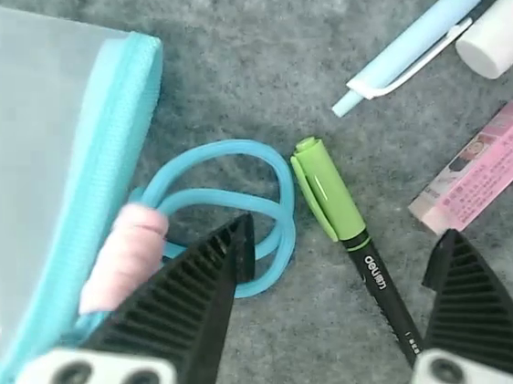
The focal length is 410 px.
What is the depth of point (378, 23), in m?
0.150
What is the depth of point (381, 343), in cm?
17.4
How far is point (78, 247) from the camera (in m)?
0.119
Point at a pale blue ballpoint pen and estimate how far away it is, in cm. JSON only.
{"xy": [425, 46], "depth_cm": 14.6}
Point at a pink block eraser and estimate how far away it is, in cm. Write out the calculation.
Pixel: (485, 166)
Edge pixels: (465, 148), (505, 188)
Size in the image = √((505 - 465)² + (188 - 148)²) = 57 px
Real size ≈ 2.0 cm
Depth = focal length × real size / size in the image = 410 × 2.0 / 57 = 14.4 cm
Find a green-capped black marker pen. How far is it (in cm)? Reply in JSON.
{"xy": [338, 212], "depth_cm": 15.2}
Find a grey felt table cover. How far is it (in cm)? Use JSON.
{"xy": [262, 0], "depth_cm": 14.6}
